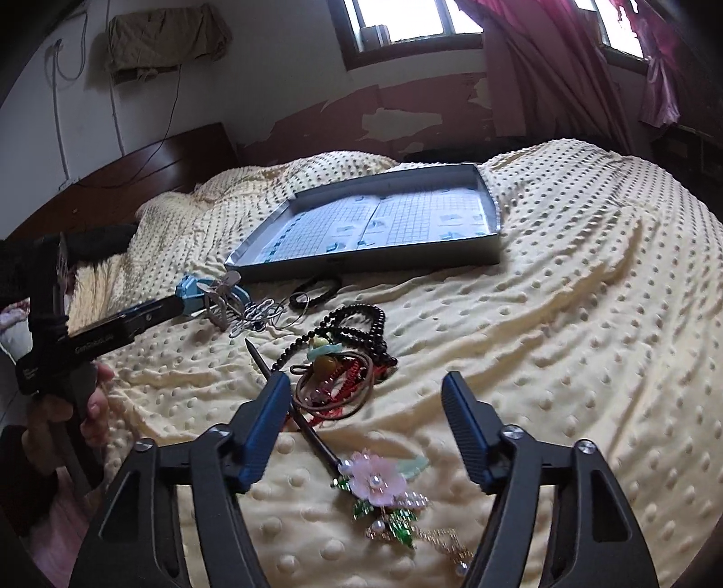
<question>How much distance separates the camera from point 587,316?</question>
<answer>159 millimeters</answer>
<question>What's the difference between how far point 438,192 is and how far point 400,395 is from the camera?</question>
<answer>250 millimeters</answer>
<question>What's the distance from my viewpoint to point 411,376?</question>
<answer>160 millimeters</answer>
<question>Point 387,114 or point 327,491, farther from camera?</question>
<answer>Point 387,114</answer>
